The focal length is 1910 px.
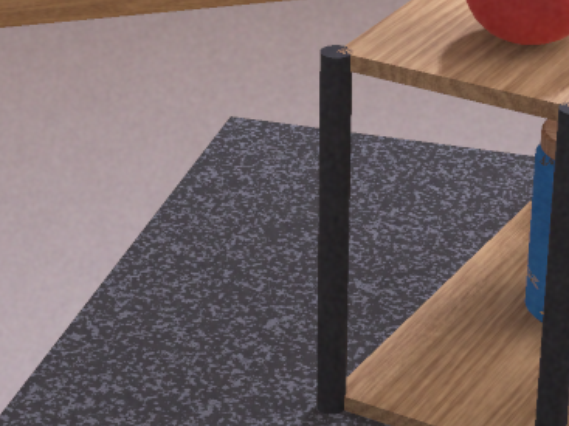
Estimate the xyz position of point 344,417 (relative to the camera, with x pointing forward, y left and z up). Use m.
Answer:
(1.280, -0.040, -0.137)

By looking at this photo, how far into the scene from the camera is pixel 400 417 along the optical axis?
126.4cm

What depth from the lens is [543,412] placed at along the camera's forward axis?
1.188 m

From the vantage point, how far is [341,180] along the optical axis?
1.201m

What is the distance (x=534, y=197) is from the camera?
133.1cm

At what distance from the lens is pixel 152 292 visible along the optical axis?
1.426 m

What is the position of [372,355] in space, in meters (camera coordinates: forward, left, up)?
(1.327, -0.061, -0.099)

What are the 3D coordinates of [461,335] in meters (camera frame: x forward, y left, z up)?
(1.350, -0.125, -0.087)

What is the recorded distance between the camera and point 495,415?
1.261 metres

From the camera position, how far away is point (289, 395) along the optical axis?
130.3 centimetres

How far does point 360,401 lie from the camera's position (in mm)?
1276

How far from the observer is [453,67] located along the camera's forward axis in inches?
45.22
